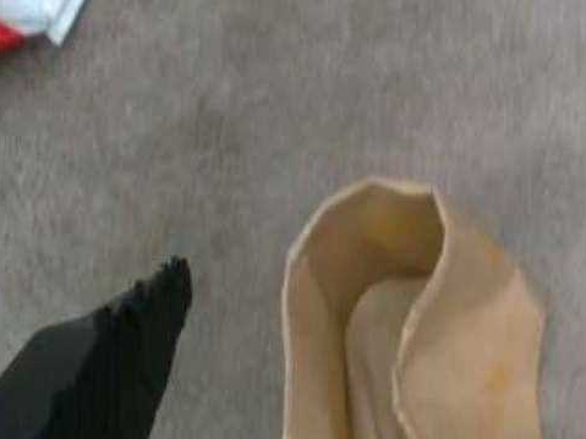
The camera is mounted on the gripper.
Relative to the camera, the point at (290, 335) sits at a depth of 23.1 centimetres.
Relative to the camera, the crumpled brown paper box @ (425, 416) sits at a depth of 23.9 centimetres.
Relative to the camera, the point at (38, 197) sits at a depth of 35.3 centimetres.
Relative to the camera, the point at (516, 165) sits at a depth of 29.2 centimetres.
